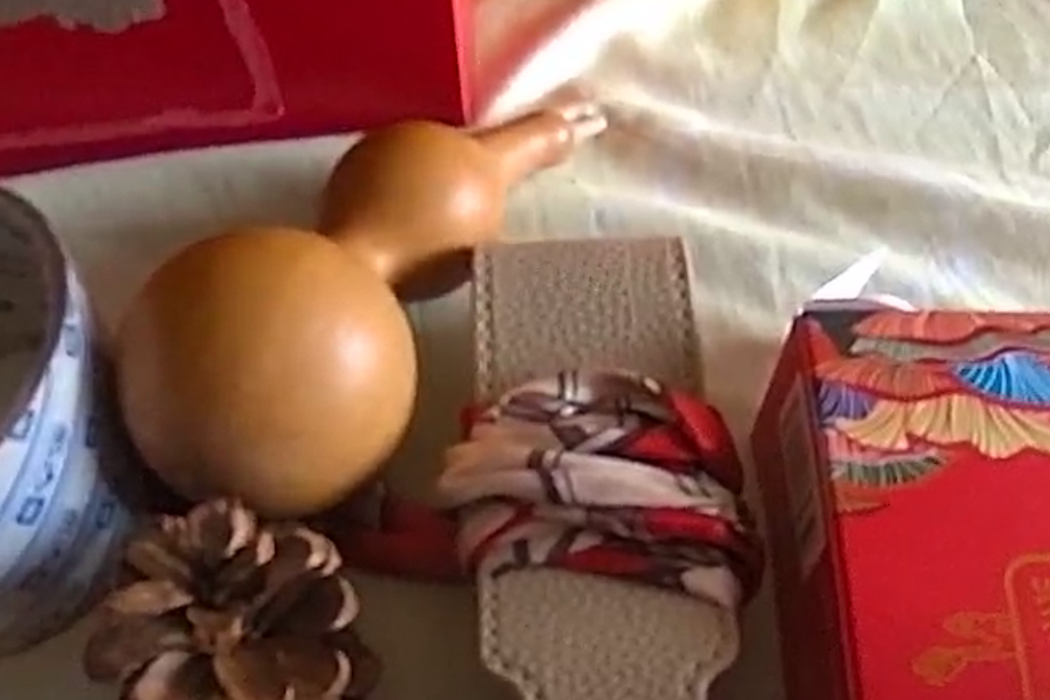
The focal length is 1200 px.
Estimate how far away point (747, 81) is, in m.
0.303
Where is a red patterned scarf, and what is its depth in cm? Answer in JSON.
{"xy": [588, 495], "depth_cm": 20.7}
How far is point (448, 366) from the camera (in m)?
0.263
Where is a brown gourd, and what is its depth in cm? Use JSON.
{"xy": [289, 350], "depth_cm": 20.6}
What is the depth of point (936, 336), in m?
0.212
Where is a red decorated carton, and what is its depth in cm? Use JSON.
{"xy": [1005, 622], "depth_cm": 18.5}
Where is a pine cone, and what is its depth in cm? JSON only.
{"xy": [225, 641], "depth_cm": 19.5}
